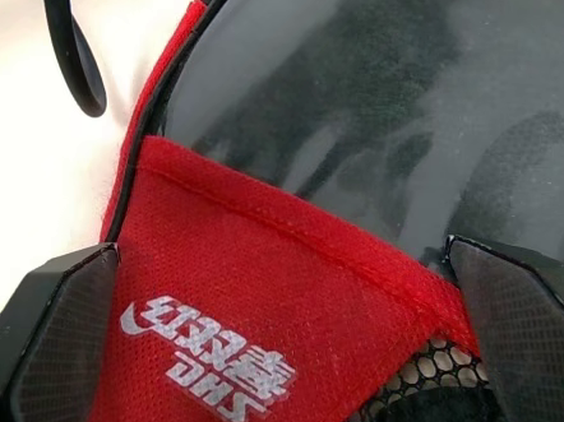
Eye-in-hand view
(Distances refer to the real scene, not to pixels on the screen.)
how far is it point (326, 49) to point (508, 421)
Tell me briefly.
About 0.089 metres apart.
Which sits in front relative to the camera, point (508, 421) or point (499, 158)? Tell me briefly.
Point (508, 421) is nearer.
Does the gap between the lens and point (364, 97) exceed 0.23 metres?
No.
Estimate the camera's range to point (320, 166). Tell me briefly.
Somewhere near 0.114 metres.
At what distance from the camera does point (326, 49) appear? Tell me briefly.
Maybe 0.126 metres.
